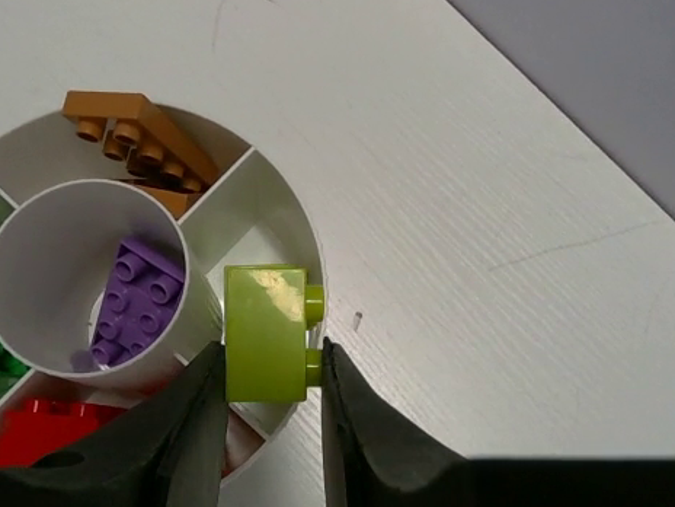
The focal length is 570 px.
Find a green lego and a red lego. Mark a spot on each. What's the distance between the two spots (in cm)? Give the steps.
Green lego: pixel (272, 306), depth ≈ 13.4 cm
Red lego: pixel (40, 429), depth ≈ 18.5 cm
Gap across the image ≈ 8.9 cm
Depth gap = 18.5 - 13.4 = 5.1 cm
Total distance = √(gap across the image² + depth gap²) = √(8.9² + 5.1²) = 10.3 cm
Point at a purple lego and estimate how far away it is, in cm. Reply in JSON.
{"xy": [146, 280], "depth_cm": 21.5}
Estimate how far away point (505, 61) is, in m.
0.328
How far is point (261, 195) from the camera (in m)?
0.233
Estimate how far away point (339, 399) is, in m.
0.103
